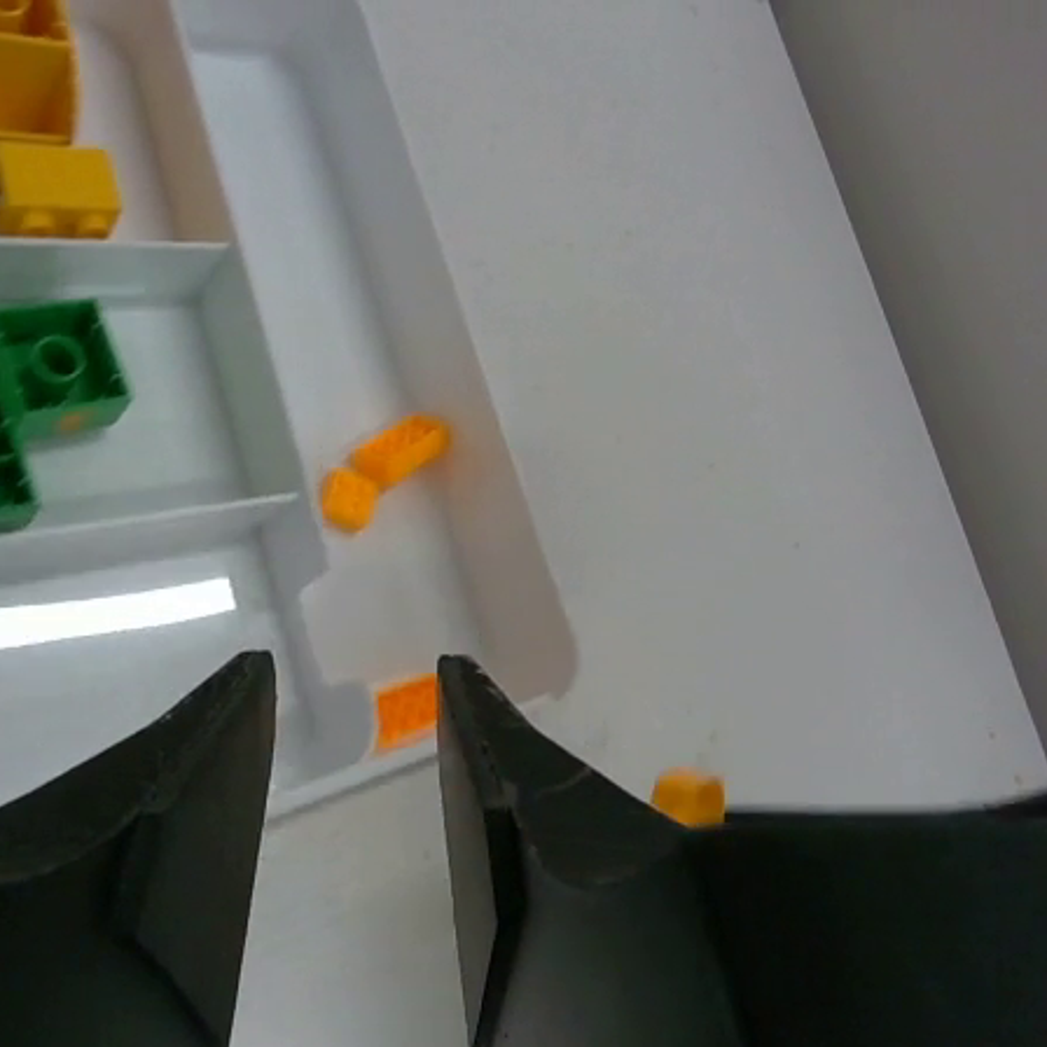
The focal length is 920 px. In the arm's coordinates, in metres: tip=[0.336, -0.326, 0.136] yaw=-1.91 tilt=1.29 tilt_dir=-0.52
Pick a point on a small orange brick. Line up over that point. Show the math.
Small orange brick: at (347, 501)
Spot straight below the gripper: (138, 768)
Error right in the image ≈ 0.058 m
Error up in the image ≈ 0.091 m
Image right, in the arm's axes = (cos(yaw), sin(yaw)) = (cos(-1.91), sin(-1.91)) = (-0.333, -0.943)
Image up, in the arm's axes = (-sin(yaw), cos(yaw)) = (0.943, -0.333)
Move = error right × image right + error up × image up = 0.058 × (-0.333, -0.943) + 0.091 × (0.943, -0.333) = (0.066, -0.085) m
Target = tip + move = (0.336, -0.326) + (0.066, -0.085) = (0.402, -0.411) m
Distance to move = √(0.066² + (-0.085)²) = 0.108 m
Already lined up (within 0.02 m)? 0.108 ≥ 0.02, so no
